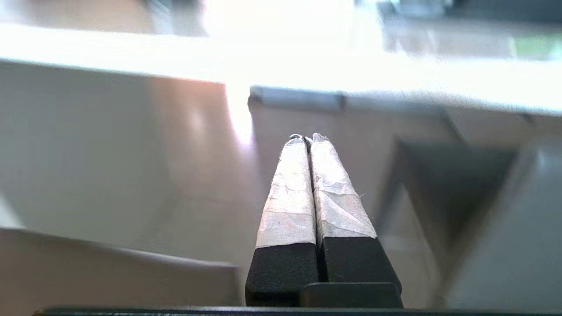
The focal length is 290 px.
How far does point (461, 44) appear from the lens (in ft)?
1.077

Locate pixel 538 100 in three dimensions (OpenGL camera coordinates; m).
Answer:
(0.264, 0.062, -0.288)

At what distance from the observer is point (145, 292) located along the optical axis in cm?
36.3

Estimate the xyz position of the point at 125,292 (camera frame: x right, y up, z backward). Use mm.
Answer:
(-201, -171, -362)

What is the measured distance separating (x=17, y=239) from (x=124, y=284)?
0.673 ft

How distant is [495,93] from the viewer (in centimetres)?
29.4

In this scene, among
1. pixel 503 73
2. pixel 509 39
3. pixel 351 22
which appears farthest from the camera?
pixel 351 22

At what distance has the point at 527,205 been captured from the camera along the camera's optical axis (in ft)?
0.972

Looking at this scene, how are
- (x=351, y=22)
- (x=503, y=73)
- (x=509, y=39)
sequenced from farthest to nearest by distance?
1. (x=351, y=22)
2. (x=509, y=39)
3. (x=503, y=73)

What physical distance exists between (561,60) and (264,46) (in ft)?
0.984

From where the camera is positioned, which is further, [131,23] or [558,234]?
[131,23]

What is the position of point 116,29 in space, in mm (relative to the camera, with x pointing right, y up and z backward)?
(-206, 164, -352)

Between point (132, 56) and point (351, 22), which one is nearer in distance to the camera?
point (132, 56)

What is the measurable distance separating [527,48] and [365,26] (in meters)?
0.190

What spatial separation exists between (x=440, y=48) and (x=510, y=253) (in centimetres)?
25.6

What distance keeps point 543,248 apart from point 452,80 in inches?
8.71

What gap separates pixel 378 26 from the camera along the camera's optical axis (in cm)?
39.6

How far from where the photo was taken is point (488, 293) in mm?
384

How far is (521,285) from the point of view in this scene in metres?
0.362

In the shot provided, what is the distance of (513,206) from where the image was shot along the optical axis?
0.993ft

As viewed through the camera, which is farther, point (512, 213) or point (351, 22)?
point (351, 22)

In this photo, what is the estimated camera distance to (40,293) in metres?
0.358

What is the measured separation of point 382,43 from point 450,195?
35.5 cm
